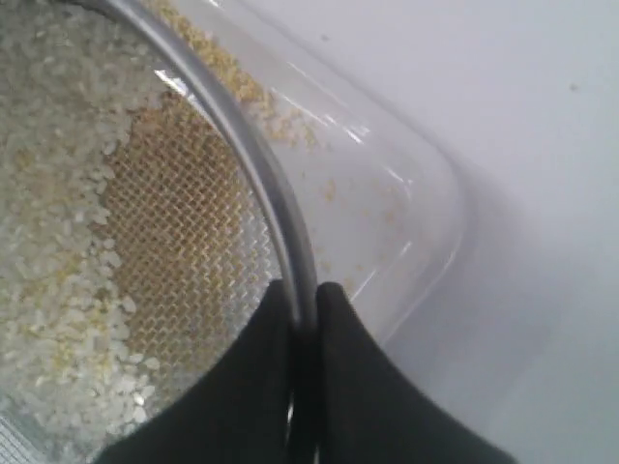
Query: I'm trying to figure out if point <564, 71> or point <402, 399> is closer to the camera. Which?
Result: point <402, 399>
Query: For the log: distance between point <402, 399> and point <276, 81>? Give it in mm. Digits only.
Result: 117
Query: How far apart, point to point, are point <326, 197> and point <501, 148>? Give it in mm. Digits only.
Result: 59
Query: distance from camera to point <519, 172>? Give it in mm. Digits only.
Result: 154
